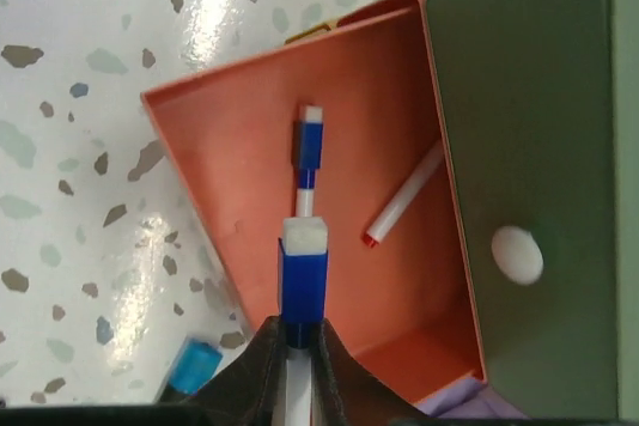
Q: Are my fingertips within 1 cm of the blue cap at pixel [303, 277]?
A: No
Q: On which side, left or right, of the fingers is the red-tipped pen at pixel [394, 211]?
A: Right
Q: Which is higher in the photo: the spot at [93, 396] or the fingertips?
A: The fingertips
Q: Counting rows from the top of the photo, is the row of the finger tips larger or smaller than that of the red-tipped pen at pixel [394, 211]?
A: Larger
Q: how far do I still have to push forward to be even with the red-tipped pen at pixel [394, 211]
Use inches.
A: About 4.4 in
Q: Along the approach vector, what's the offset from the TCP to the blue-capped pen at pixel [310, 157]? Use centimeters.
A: About 10.9 cm
